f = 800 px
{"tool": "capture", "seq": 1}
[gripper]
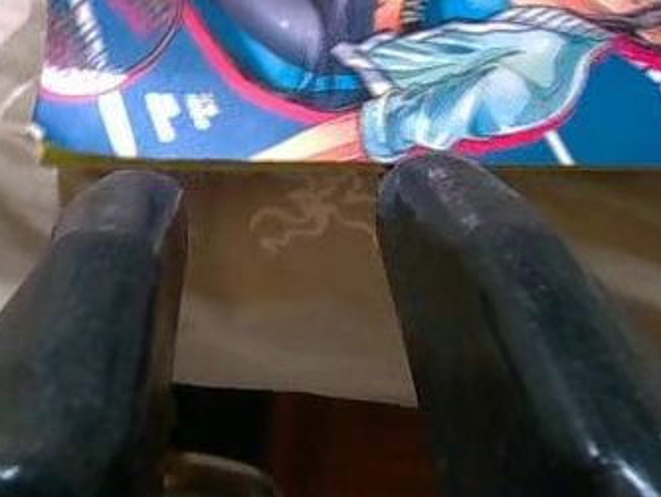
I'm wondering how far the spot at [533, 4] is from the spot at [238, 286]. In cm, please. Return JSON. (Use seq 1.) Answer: {"value_cm": 12.6}
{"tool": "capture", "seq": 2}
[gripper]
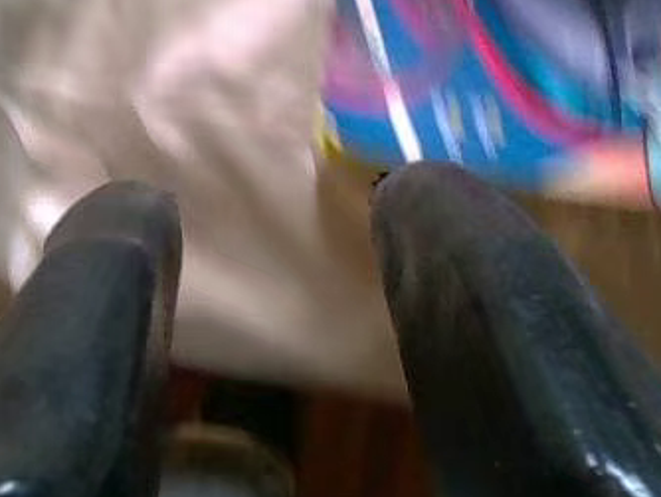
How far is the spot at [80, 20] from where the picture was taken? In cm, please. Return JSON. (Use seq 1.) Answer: {"value_cm": 23.0}
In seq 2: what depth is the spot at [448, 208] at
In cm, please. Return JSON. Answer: {"value_cm": 8.4}
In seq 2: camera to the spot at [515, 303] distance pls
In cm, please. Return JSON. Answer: {"value_cm": 6.7}
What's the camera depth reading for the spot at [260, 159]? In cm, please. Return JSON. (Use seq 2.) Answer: {"value_cm": 25.2}
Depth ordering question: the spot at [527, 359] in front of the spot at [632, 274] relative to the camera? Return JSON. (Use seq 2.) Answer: {"value": true}
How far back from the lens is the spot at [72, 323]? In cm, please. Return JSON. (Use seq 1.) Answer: {"value_cm": 6.2}
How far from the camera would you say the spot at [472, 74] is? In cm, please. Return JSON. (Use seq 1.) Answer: {"value_cm": 23.1}
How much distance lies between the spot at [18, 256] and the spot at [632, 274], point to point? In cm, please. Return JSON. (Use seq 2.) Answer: {"value_cm": 19.9}
